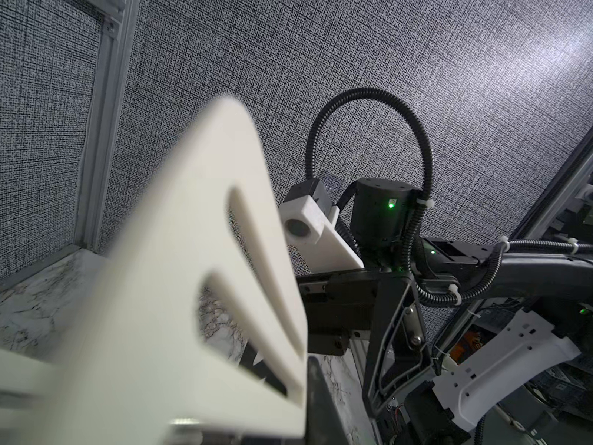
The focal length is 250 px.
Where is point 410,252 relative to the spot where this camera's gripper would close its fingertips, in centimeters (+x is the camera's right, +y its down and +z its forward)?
(11.4, -2.5, 15.2)

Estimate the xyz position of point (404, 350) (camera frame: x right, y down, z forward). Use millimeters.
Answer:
(77, 85, 176)

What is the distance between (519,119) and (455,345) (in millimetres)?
562

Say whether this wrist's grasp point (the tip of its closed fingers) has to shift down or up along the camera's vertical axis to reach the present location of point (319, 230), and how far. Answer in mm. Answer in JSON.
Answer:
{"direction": "up", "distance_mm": 47}

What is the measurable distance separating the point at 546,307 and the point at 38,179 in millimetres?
854

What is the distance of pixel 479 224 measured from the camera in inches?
25.07

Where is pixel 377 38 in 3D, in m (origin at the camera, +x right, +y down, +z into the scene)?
(0.161, -0.342, 0.505)

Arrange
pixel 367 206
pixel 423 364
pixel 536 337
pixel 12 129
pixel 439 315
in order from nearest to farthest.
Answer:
pixel 423 364
pixel 367 206
pixel 536 337
pixel 12 129
pixel 439 315

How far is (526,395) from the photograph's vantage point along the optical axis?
61.8cm

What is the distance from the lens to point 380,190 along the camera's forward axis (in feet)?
0.763

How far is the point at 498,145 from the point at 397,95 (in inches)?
10.41

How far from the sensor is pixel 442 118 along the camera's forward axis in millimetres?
555

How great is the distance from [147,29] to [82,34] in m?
0.109

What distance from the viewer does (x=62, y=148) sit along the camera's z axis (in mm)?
475

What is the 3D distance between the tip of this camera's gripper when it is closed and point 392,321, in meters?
0.093

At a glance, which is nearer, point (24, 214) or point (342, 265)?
point (342, 265)

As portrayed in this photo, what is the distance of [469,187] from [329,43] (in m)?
0.445

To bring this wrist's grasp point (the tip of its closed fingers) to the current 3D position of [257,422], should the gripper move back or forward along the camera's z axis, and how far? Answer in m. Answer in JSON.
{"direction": "back", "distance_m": 0.043}

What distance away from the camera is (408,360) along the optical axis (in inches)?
6.87

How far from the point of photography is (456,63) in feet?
1.715

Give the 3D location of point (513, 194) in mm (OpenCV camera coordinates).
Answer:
(529, -65, 615)

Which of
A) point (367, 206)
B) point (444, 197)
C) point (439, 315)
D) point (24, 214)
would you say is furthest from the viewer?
point (439, 315)

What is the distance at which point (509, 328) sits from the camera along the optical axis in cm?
38.2

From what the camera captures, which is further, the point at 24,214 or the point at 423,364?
the point at 24,214

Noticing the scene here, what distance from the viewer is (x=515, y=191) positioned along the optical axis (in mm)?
613

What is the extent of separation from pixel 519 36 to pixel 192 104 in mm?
680
